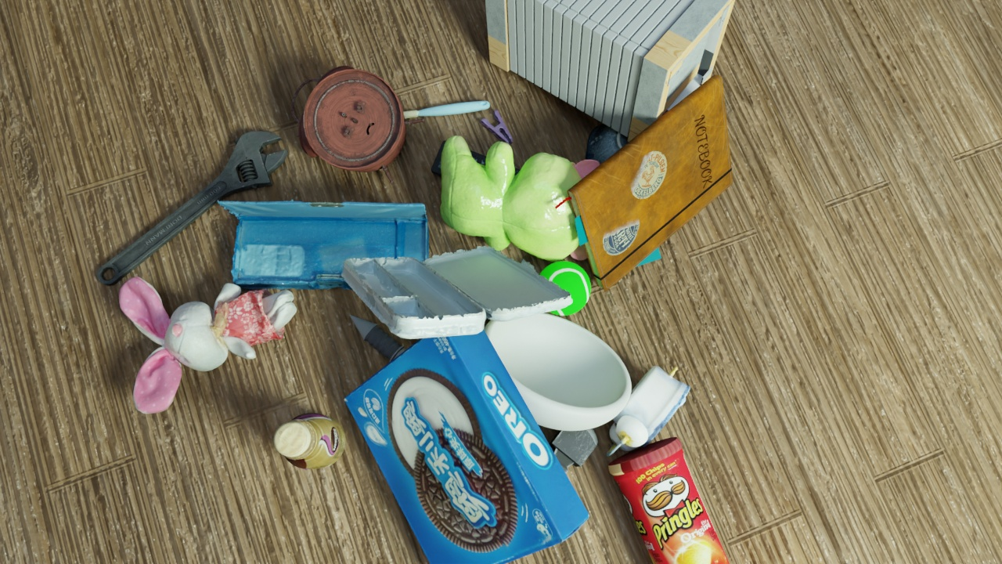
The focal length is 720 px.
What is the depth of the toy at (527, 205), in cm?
83.9
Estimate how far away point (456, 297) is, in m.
0.718
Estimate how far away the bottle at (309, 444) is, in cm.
75.0
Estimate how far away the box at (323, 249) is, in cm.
82.9
